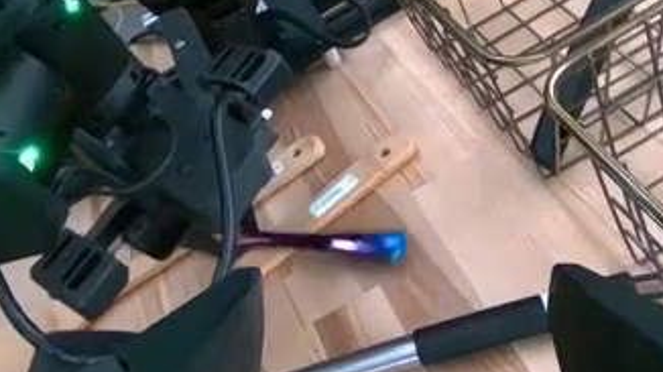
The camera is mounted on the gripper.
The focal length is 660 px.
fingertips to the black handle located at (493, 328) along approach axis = 0.17 metres
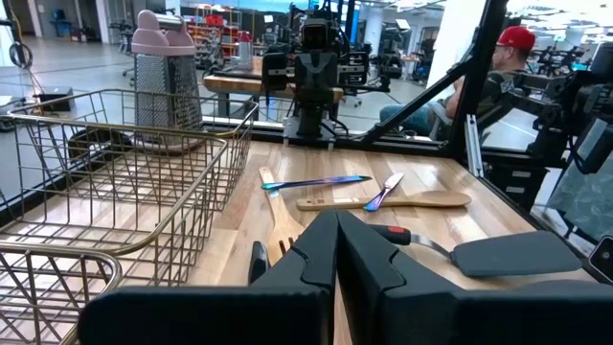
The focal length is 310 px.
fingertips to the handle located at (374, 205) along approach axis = 0.36 metres
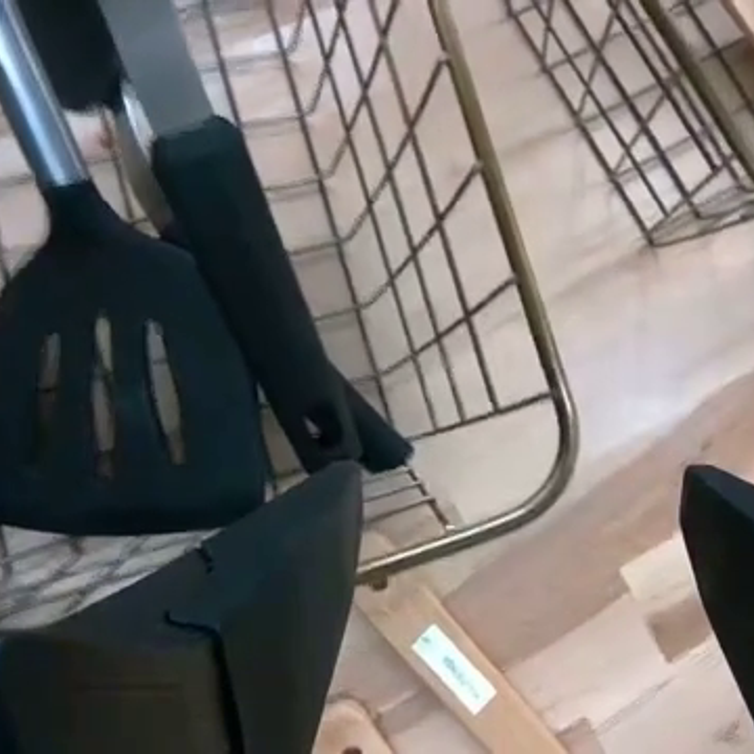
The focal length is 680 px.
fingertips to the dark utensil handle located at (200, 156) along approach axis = 0.10 metres
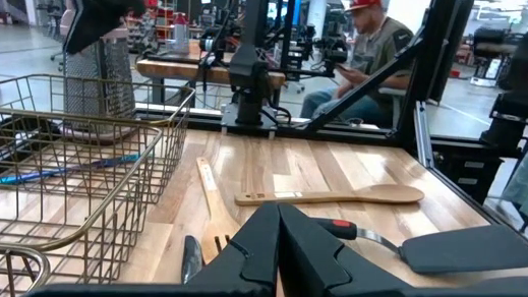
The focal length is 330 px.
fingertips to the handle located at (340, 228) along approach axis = 0.24 metres
